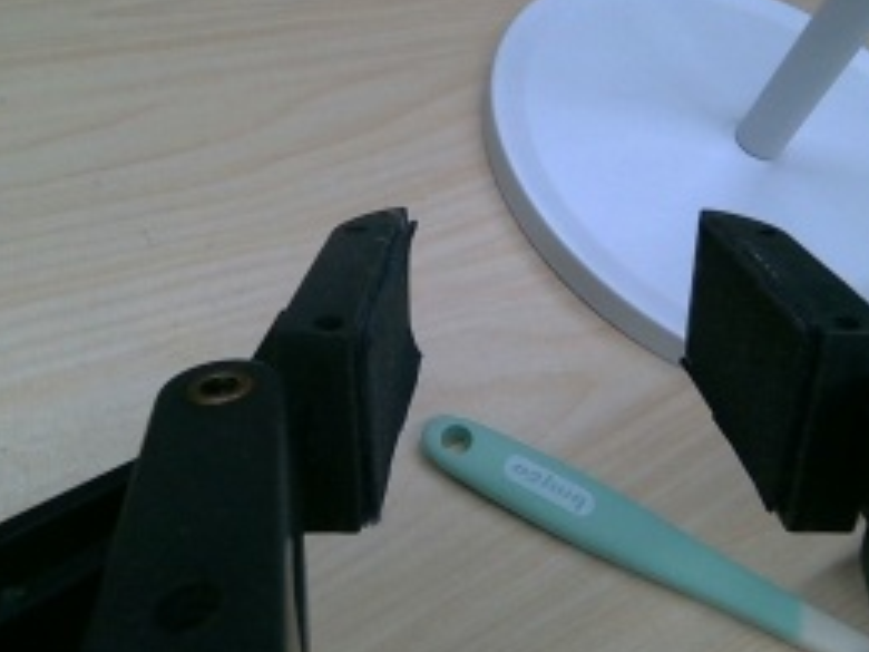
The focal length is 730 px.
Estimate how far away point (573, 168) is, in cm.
24.5
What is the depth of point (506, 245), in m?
0.23
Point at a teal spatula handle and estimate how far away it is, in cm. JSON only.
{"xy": [536, 486], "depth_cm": 18.2}
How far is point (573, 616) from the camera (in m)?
0.17
